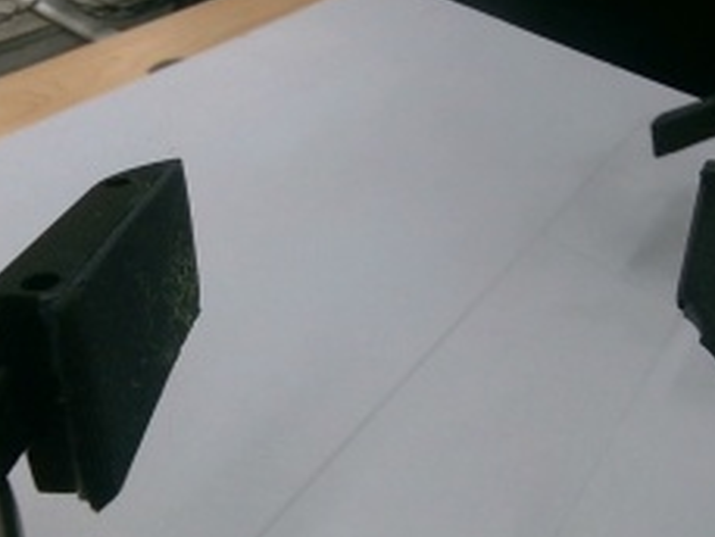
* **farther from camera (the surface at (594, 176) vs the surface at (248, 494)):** the surface at (594, 176)
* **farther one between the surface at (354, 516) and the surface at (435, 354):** the surface at (435, 354)
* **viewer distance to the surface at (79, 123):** 444 millimetres
